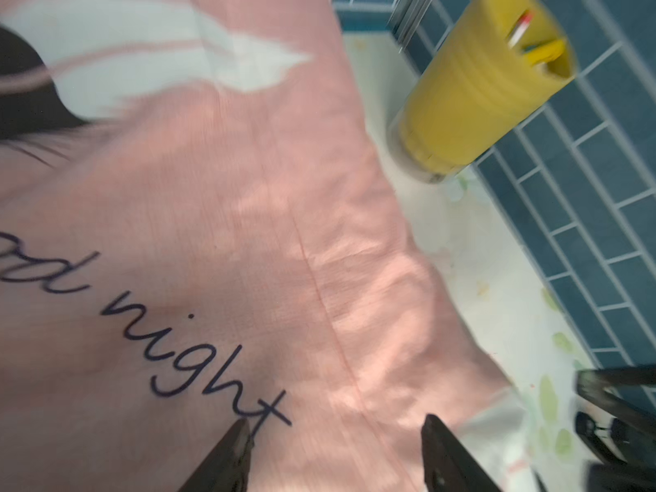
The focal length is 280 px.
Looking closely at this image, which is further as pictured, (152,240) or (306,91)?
(306,91)

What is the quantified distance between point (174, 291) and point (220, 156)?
0.08 meters

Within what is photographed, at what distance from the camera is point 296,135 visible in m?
0.20

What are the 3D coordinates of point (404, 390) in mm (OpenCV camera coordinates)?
(43, 75, 149)

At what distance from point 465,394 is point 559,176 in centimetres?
38.5

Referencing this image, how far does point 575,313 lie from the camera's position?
0.42m

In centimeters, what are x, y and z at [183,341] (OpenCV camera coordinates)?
(-6.8, 4.2, 13.1)

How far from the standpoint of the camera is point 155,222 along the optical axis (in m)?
0.14

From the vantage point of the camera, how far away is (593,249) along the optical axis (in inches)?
14.86

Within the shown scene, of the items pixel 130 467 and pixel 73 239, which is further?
pixel 73 239

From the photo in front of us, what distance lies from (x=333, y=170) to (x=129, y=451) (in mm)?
172

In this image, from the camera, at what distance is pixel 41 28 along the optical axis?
150 mm

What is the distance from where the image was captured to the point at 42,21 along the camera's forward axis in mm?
151

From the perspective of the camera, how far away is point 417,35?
475 mm

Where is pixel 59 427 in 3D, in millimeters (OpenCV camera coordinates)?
(-100, 63, 104)

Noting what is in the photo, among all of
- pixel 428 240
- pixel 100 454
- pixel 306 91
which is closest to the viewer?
pixel 100 454

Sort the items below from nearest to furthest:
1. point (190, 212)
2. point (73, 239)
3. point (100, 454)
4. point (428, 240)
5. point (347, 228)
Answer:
point (100, 454) → point (73, 239) → point (190, 212) → point (347, 228) → point (428, 240)

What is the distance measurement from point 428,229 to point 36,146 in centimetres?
32.5

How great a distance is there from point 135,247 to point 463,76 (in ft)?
0.92

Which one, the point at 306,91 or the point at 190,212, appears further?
the point at 306,91

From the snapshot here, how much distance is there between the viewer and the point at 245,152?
0.585 ft

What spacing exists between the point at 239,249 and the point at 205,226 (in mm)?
21

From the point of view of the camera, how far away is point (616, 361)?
1.302 feet
